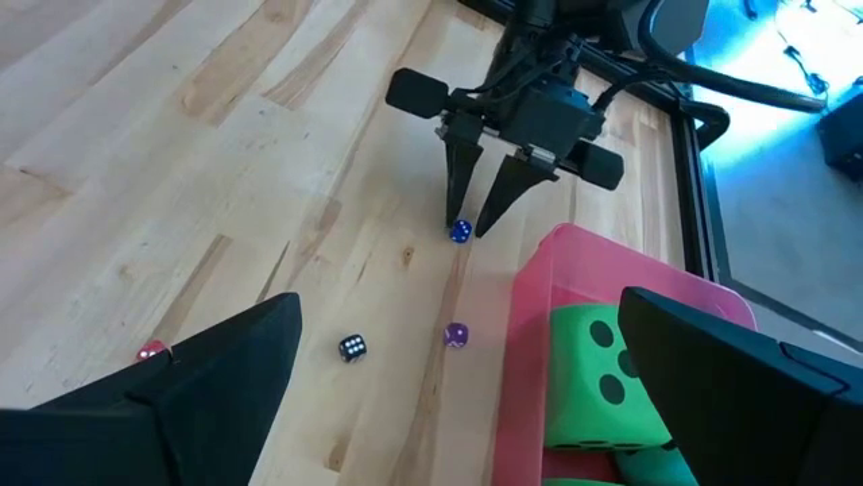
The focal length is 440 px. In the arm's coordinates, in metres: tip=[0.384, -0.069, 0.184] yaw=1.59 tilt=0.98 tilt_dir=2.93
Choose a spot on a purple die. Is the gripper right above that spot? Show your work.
Purple die: at (456, 330)
Where the gripper would land: (343, 440)
Gap right in the picture ≈ 0.069 m
Gap up in the picture ≈ 0.075 m
Picture right, in the arm's axes = (cos(yaw), sin(yaw)) = (cos(1.59), sin(1.59)) = (-0.019, 1.000)
Picture up, in the arm's axes = (-sin(yaw), cos(yaw)) = (-1.000, -0.019)
Move = gap right × picture right + gap up × picture up = 0.069 × (-0.019, 1.000) + 0.075 × (-1.000, -0.019) = (-0.076, 0.068) m
Target = tip + move = (0.384, -0.069) + (-0.076, 0.068) = (0.308, -0.001) m
Distance to move = √((-0.076)² + 0.068²) = 0.102 m
Lined up (within 0.02 m)? 0.102 ≥ 0.02, so no
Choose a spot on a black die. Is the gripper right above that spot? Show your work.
Black die: at (352, 346)
Where the gripper would land: (343, 440)
Gap right in the picture ≈ -0.002 m
Gap up in the picture ≈ 0.053 m
Picture right, in the arm's axes = (cos(yaw), sin(yaw)) = (cos(1.59), sin(1.59)) = (-0.019, 1.000)
Picture up, in the arm's axes = (-sin(yaw), cos(yaw)) = (-1.000, -0.019)
Move = gap right × picture right + gap up × picture up = -0.002 × (-0.019, 1.000) + 0.053 × (-1.000, -0.019) = (-0.053, -0.003) m
Target = tip + move = (0.384, -0.069) + (-0.053, -0.003) = (0.331, -0.072) m
Distance to move = √((-0.053)² + (-0.003)²) = 0.053 m
Lined up (within 0.02 m)? 0.053 ≥ 0.02, so no
